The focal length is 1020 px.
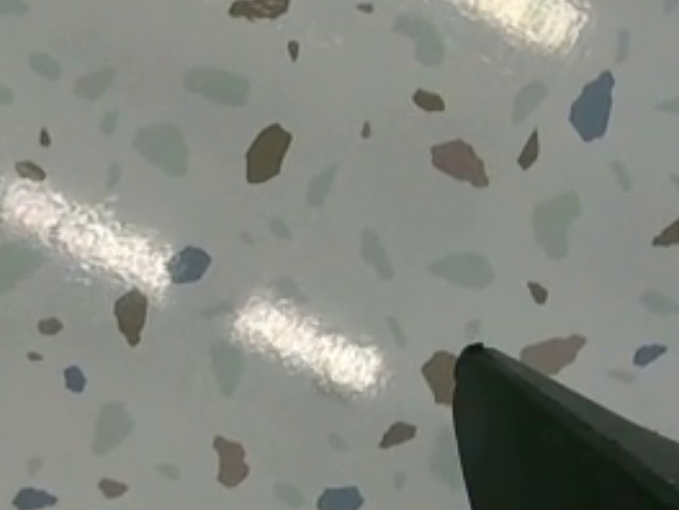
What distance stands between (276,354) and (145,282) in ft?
0.166

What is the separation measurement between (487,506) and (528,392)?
22mm

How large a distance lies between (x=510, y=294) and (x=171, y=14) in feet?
0.469

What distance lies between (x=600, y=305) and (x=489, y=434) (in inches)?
8.55

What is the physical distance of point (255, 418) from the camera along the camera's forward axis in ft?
1.147

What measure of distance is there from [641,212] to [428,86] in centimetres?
8.0

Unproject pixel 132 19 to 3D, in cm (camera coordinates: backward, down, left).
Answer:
(-31.4, -7.5, 6.5)

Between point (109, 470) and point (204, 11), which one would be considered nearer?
point (204, 11)

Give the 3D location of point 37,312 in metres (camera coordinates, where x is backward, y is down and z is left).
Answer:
(-0.334, 0.020, 0.103)

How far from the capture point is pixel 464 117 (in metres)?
0.330

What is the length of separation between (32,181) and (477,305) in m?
0.152

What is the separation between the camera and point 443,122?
0.330 meters

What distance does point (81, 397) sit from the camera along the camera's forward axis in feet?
1.126

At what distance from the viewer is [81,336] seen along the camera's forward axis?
338 millimetres

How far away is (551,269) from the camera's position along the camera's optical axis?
34.5cm

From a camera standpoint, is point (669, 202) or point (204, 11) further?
point (669, 202)

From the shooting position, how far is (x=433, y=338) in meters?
0.347

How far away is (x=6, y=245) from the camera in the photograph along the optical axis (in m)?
0.328

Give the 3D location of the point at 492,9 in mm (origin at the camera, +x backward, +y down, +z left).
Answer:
(-323, -76, -46)

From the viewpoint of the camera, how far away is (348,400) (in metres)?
0.351
